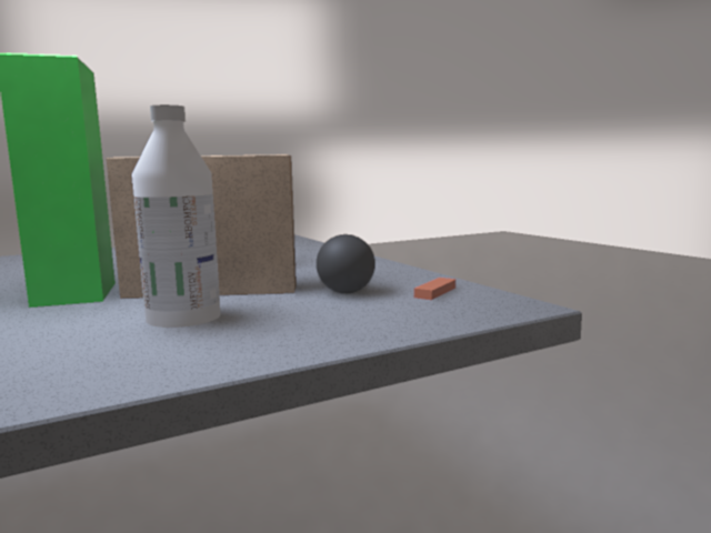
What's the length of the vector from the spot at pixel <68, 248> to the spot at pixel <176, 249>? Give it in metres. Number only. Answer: 0.171
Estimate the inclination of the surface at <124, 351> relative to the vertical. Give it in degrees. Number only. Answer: 90
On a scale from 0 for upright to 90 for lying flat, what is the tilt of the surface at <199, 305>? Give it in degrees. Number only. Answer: 1
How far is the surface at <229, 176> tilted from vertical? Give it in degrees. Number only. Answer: 0
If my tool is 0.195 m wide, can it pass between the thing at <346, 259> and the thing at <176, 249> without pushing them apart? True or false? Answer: false
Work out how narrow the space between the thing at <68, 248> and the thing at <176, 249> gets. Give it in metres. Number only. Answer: 0.092
